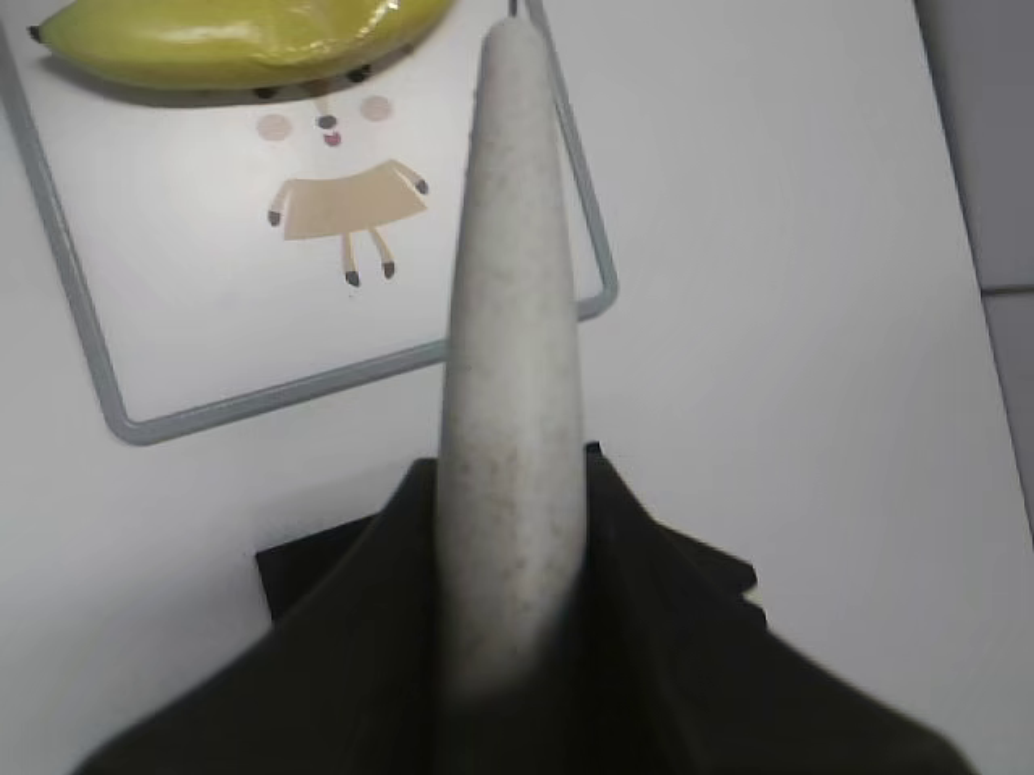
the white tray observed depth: 31.7 cm
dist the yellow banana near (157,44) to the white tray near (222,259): 8.0 cm
